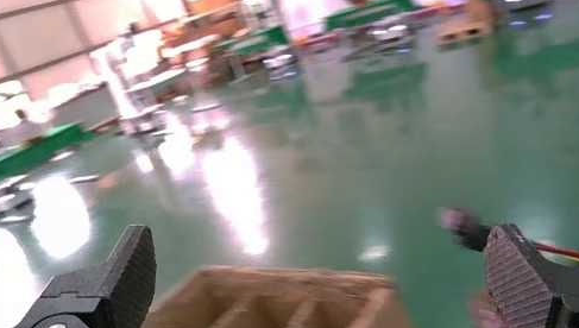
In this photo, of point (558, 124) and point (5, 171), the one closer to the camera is point (558, 124).
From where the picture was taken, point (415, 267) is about 7.7 feet away.
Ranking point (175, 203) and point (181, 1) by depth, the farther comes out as point (181, 1).
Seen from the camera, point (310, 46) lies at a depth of 25.2 feet.
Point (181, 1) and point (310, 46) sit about 6.4 feet from each other.
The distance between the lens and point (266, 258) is 9.3 feet.
